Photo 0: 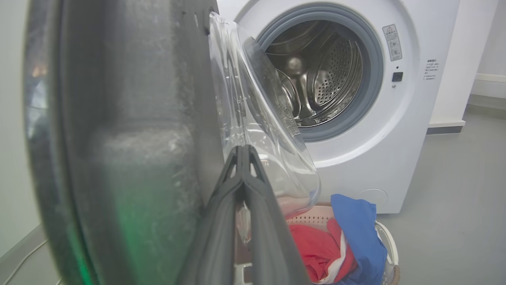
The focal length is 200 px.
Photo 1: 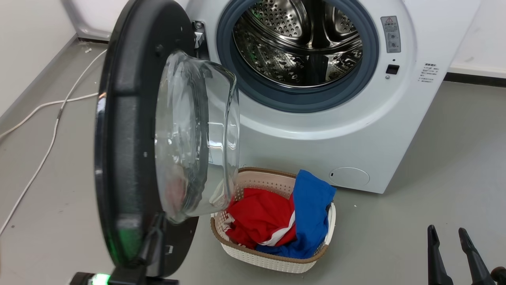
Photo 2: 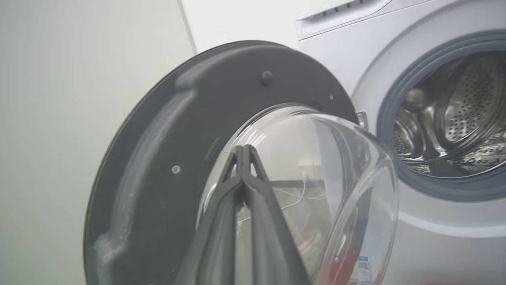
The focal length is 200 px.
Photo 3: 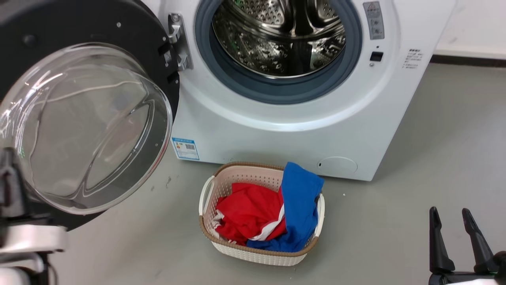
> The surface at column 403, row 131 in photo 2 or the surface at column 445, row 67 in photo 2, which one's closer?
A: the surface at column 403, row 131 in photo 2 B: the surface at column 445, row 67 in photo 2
B
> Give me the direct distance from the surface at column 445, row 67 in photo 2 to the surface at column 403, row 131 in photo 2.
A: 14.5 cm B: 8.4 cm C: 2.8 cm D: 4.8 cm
A
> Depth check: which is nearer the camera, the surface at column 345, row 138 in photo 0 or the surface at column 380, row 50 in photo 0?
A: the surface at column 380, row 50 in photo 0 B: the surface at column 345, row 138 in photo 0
A
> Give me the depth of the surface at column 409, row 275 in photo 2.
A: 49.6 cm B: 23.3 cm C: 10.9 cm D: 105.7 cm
A
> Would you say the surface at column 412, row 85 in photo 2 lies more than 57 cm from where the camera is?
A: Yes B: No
B
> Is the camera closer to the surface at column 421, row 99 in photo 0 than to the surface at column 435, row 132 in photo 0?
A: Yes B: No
A
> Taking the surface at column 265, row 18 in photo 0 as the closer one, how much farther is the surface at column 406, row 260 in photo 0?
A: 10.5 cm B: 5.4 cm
A
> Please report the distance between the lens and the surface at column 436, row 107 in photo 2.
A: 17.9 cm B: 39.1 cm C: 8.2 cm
B
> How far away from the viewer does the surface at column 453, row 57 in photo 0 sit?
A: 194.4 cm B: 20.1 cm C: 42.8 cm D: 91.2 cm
D
